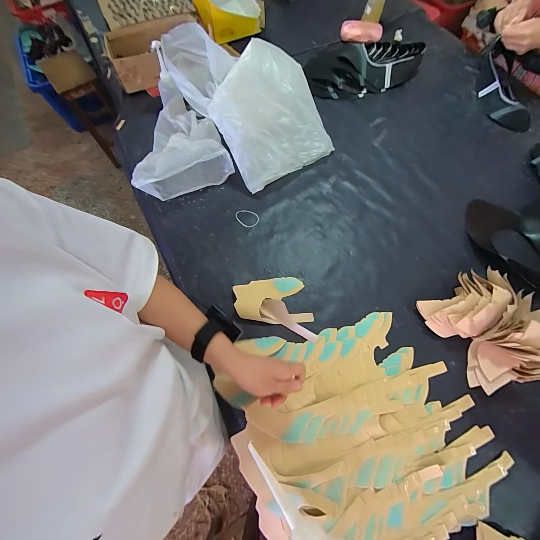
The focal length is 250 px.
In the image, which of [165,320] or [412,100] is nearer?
[165,320]

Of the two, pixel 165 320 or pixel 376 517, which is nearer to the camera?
pixel 165 320

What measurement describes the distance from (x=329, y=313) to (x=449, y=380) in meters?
0.259

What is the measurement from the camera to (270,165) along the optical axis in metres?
0.646

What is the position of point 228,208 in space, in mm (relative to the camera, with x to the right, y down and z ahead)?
(-106, -159, 646)

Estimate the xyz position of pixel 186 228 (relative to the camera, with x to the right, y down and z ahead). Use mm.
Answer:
(-204, -101, 616)

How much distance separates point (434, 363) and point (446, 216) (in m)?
0.369

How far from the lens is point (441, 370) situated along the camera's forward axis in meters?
0.494

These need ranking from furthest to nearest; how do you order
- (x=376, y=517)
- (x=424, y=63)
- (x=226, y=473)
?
(x=226, y=473)
(x=424, y=63)
(x=376, y=517)

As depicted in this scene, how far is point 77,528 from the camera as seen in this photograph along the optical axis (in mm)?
162

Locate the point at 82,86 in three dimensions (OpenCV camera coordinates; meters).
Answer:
(-0.963, -0.945, 1.291)

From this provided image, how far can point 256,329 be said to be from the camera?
521mm

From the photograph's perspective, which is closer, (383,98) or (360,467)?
(360,467)

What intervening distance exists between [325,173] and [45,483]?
2.386ft

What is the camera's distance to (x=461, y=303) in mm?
492

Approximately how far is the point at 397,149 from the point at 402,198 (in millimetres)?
164

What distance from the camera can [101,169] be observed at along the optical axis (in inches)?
67.38

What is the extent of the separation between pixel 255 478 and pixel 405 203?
2.262 feet

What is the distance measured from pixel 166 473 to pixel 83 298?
195 mm

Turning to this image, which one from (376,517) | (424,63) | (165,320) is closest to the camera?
(165,320)

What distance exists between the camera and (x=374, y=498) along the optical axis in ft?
1.342

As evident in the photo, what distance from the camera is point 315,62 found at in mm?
797

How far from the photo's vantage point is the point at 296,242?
61.1 cm
